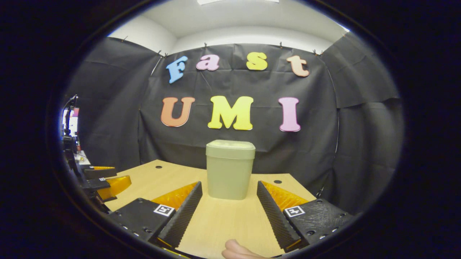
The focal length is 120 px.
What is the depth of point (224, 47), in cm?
88.7
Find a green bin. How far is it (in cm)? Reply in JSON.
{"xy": [229, 174], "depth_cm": 44.6}
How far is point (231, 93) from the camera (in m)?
0.89
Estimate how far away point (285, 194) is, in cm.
9.8
